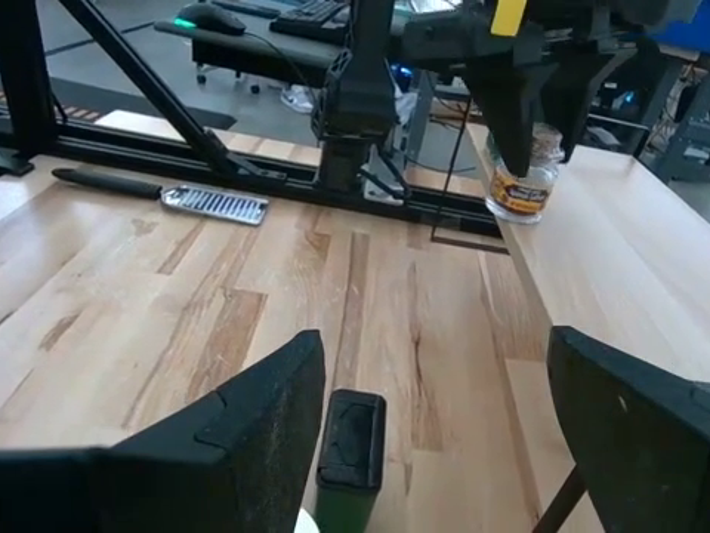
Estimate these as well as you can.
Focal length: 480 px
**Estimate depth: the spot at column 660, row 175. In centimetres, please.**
I'd say 250.2 centimetres.

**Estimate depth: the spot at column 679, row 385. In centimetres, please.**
I'd say 7.2 centimetres.

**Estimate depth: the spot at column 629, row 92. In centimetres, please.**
I'd say 227.7 centimetres.

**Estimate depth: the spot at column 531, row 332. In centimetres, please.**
I'd say 46.7 centimetres.

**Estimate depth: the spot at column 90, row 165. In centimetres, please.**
I'd say 60.9 centimetres.

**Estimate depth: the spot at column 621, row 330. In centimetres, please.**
I'd say 23.6 centimetres.

